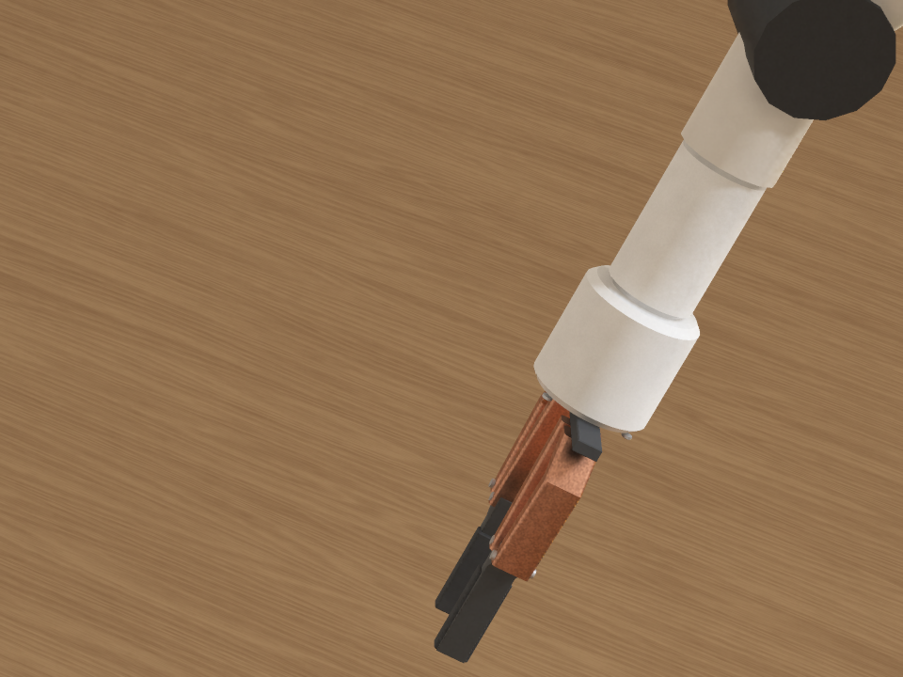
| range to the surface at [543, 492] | 1.30 m. |
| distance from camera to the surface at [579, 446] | 1.29 m. |
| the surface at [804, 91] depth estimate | 1.25 m. |
